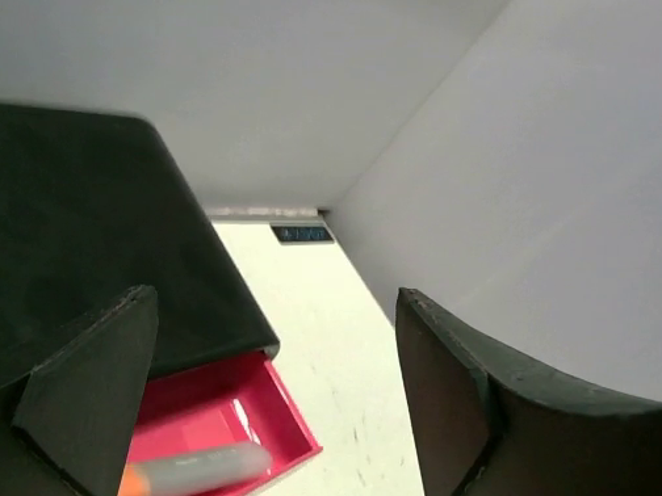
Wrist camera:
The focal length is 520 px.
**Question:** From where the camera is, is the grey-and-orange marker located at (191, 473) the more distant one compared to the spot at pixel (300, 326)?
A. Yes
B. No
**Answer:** B.

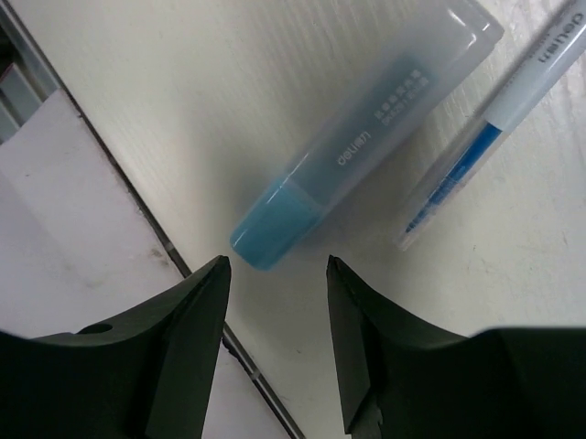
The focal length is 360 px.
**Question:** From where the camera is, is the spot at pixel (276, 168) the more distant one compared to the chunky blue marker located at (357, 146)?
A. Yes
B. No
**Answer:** A.

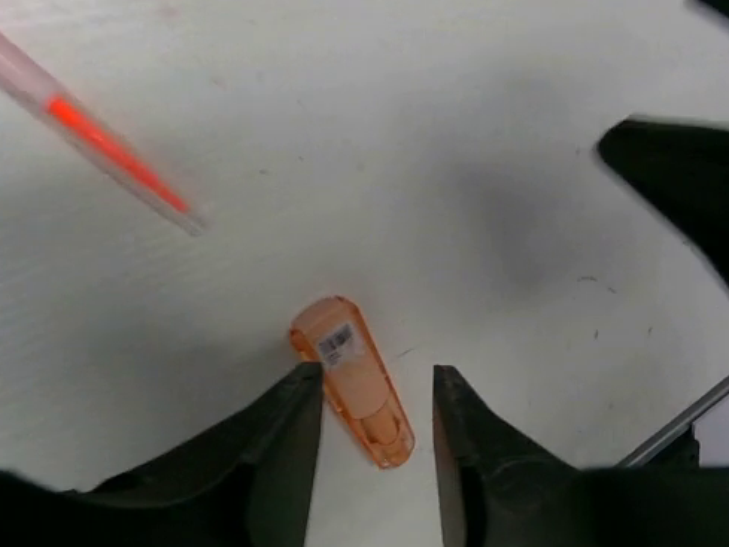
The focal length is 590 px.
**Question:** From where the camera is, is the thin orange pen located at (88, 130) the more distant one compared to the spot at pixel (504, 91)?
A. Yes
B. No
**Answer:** B.

